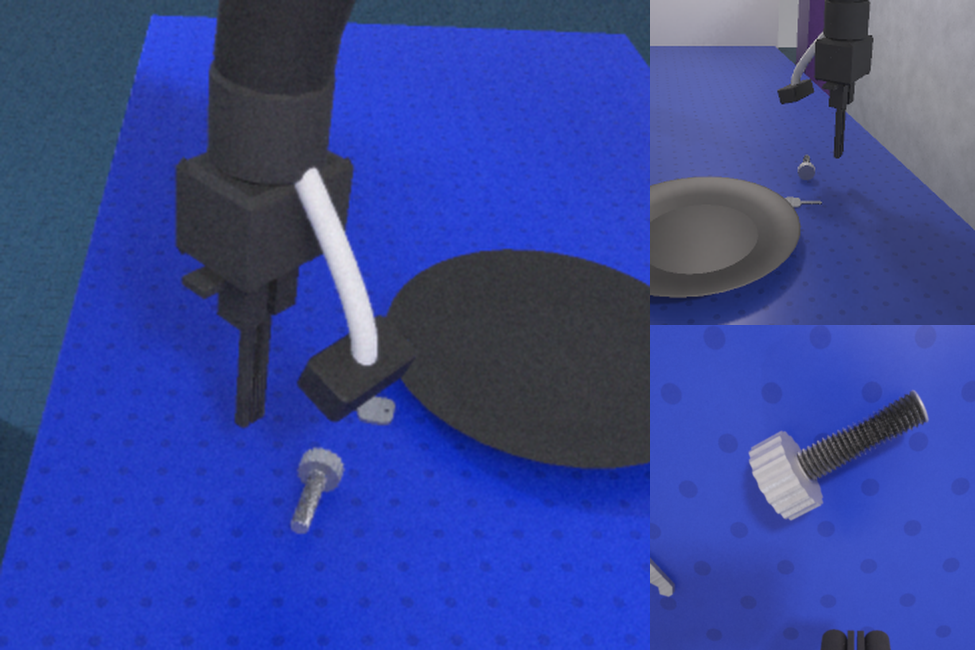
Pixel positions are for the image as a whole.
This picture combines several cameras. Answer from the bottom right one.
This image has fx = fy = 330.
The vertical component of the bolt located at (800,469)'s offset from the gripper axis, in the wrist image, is 48 mm up.
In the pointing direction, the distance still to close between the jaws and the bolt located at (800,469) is 24 mm.
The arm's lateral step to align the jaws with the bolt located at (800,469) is 19 mm to the left.
